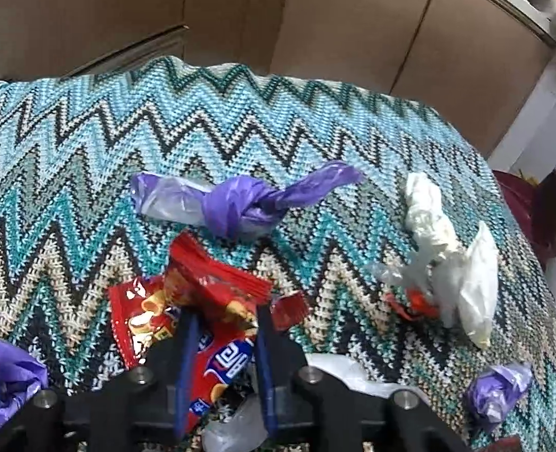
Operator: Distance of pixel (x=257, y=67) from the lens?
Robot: Roughly 98.3cm
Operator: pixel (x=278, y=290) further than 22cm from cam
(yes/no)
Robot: No
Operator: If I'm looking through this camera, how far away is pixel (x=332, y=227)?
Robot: Roughly 20.6cm
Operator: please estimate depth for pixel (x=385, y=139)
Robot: Roughly 30.0cm
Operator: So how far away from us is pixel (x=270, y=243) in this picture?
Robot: Roughly 18.6cm
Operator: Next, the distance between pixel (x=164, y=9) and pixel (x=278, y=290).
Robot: Roughly 50.9cm
